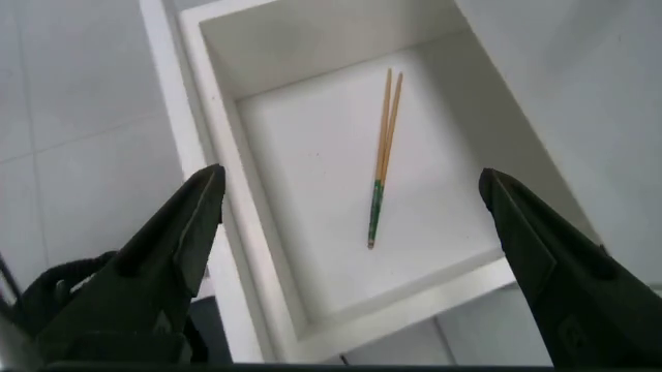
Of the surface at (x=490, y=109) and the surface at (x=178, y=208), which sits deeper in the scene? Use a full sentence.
Comparing the surface at (x=178, y=208) and the surface at (x=490, y=109), the more distant object is the surface at (x=490, y=109).
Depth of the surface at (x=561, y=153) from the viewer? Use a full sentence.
Measured from the camera, the surface at (x=561, y=153) is 22.3 cm away.
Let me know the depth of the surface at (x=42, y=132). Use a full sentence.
The camera is separated from the surface at (x=42, y=132) by 87.6 cm.
